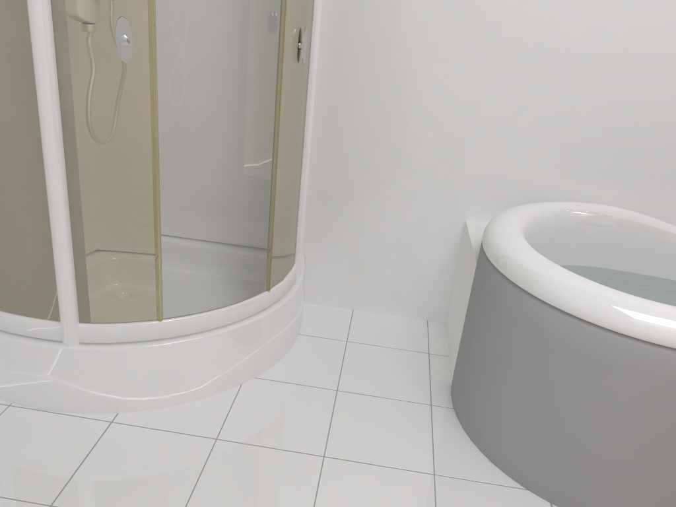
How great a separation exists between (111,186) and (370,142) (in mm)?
1074

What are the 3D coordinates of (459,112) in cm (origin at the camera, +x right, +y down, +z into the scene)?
(47, -54, 224)

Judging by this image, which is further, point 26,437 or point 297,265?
point 297,265

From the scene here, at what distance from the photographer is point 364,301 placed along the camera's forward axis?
8.53 ft

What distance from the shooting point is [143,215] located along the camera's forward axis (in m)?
1.65

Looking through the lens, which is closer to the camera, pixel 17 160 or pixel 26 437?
pixel 17 160

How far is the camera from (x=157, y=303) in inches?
69.9

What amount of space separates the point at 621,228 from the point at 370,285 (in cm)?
102

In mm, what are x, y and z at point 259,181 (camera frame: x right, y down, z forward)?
(-325, -297, 2429)

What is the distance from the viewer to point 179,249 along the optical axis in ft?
8.33

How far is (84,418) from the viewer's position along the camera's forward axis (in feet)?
5.95

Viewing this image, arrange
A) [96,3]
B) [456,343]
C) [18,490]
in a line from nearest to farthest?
1. [96,3]
2. [18,490]
3. [456,343]

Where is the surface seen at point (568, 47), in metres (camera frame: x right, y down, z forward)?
(0.83, -0.74, 2.11)

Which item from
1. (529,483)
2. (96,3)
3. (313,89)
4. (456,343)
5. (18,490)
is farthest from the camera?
(456,343)

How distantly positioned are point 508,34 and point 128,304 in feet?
5.26

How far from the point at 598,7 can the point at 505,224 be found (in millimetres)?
863

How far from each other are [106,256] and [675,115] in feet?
6.65

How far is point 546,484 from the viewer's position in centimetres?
167

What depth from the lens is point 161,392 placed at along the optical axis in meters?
1.88

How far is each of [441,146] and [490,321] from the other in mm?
822

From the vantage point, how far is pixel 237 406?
76.3 inches

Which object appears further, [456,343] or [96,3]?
[456,343]

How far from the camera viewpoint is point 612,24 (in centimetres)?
206
